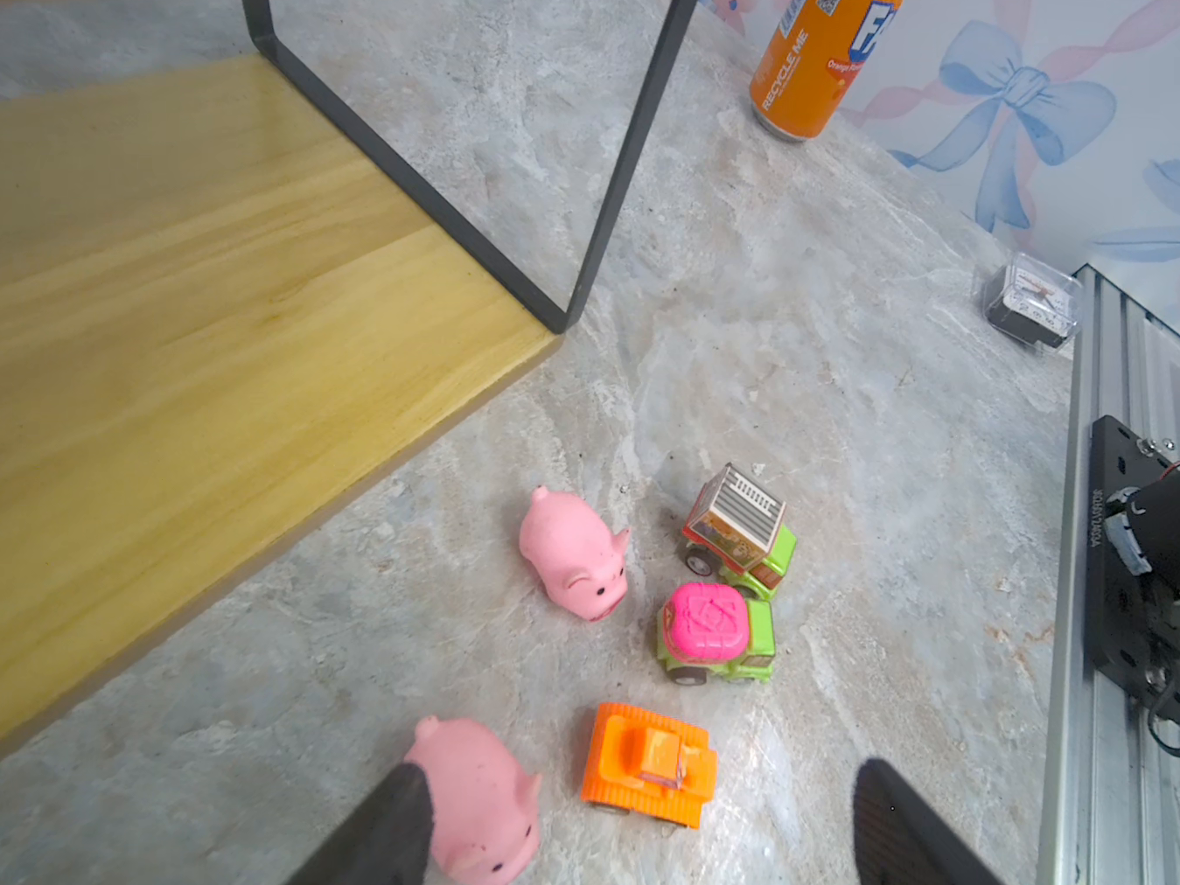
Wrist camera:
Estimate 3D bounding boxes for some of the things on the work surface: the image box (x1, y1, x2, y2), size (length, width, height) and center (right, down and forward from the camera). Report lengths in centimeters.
1. orange toy vehicle: [582, 703, 716, 829], [4.1, 2.8, 3.4], [2.0, 10.0, 19.2] cm
2. green toy truck: [656, 582, 776, 686], [4.7, 2.8, 3.5], [4.7, 6.9, 21.9] cm
3. pink toy pig: [519, 486, 629, 622], [4.6, 2.9, 2.9], [-0.8, 4.1, 22.1] cm

